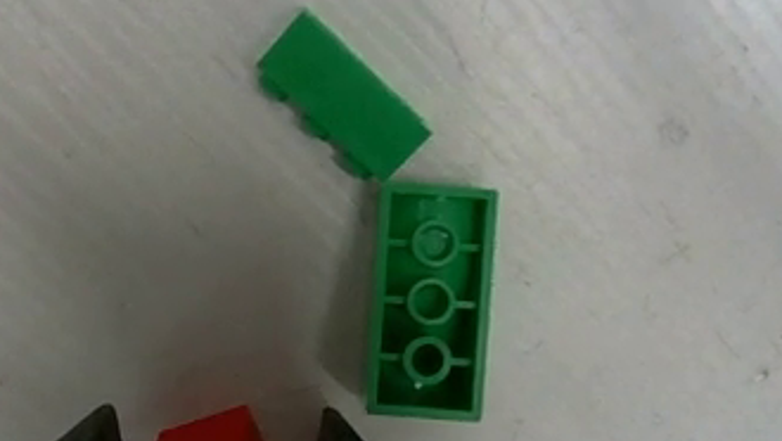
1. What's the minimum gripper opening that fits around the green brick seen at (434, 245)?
1.6 centimetres
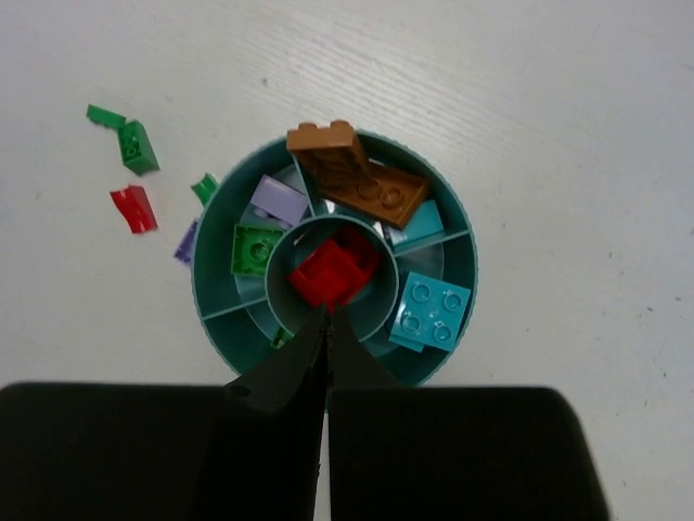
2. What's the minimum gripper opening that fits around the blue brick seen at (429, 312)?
3.3 centimetres
